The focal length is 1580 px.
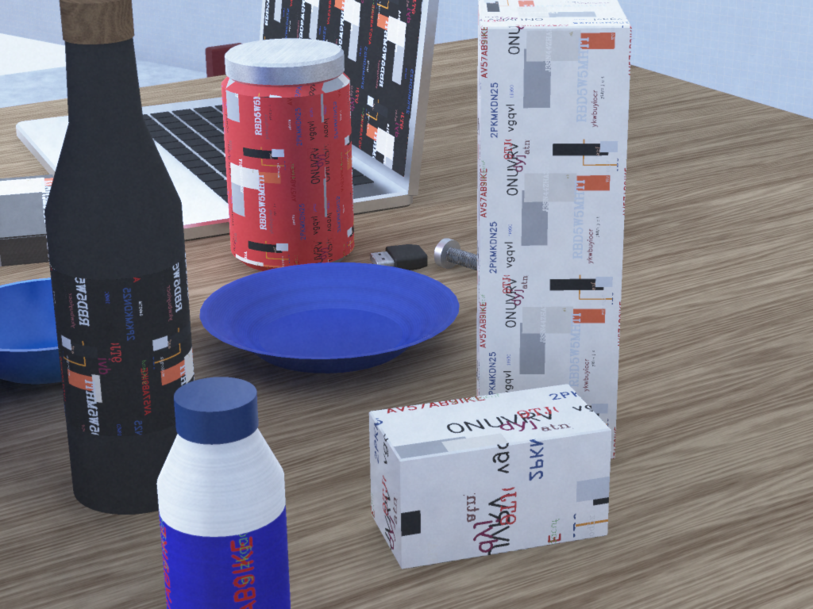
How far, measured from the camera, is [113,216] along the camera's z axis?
2.197ft

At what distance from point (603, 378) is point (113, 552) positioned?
241 mm

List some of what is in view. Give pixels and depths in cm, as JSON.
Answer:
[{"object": "box", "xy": [552, 197], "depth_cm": 71.5}, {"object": "plate", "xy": [329, 315], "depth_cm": 93.2}]

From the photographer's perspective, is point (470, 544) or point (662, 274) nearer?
point (470, 544)

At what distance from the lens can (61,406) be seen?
829mm

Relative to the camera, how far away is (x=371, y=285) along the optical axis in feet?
3.115

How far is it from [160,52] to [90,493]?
4.964 m

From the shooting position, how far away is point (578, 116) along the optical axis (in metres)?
0.701

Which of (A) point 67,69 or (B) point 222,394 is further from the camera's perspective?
(A) point 67,69

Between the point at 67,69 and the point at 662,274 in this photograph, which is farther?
the point at 662,274

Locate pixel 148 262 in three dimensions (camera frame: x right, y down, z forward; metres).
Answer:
(-0.111, -0.018, 0.681)

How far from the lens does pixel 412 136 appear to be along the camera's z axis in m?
1.116

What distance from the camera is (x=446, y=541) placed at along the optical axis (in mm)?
673

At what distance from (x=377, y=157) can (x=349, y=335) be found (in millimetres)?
297

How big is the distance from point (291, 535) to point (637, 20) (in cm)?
376.1

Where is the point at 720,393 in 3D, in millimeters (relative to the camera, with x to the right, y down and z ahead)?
(166, 47, 833)

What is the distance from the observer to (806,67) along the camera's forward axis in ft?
13.214

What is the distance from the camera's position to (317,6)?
4.141 ft
